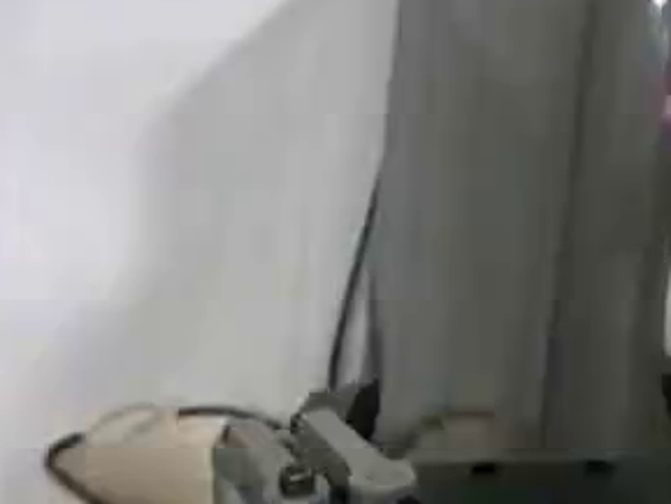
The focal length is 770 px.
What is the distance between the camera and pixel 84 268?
127.8 centimetres

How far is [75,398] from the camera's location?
51.13 inches

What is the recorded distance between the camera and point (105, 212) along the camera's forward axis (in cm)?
127.0

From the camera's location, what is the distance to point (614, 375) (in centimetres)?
47.5

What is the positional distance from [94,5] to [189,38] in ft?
0.48

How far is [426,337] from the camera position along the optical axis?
2.709 feet

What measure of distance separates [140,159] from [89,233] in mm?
137

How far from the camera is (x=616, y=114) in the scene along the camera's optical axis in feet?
1.45

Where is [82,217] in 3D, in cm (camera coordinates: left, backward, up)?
(37.6, -127.1, 5.6)

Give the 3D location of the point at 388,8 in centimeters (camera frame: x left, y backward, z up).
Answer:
(-8.9, -123.3, 39.6)

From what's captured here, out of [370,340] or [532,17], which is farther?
[370,340]

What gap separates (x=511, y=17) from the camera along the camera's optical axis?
0.58m

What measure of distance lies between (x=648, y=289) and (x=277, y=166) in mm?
858

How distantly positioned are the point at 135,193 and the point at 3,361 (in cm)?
31.9

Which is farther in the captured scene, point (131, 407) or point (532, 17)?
point (131, 407)

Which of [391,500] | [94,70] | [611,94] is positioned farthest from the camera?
[94,70]

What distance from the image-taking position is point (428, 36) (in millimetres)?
916
